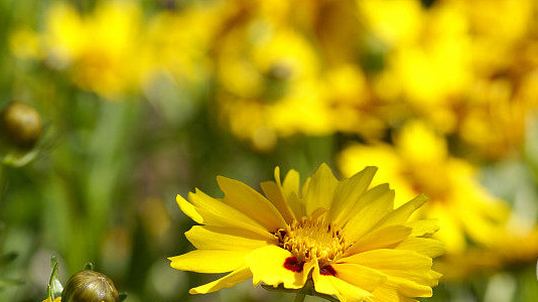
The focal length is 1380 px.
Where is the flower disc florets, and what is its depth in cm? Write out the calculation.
Position in the image: (312, 240)
Edge pixels: (275, 234), (347, 246)
Size in the image = √((347 - 275)² + (246 - 234)²) = 73 px
True size ≈ 1.3 cm
Depth = focal length × true size / size in the image = 1380 × 1.3 / 73 = 24.6 cm
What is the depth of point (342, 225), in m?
0.253
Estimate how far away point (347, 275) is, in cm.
24.5
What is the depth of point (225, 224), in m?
0.248
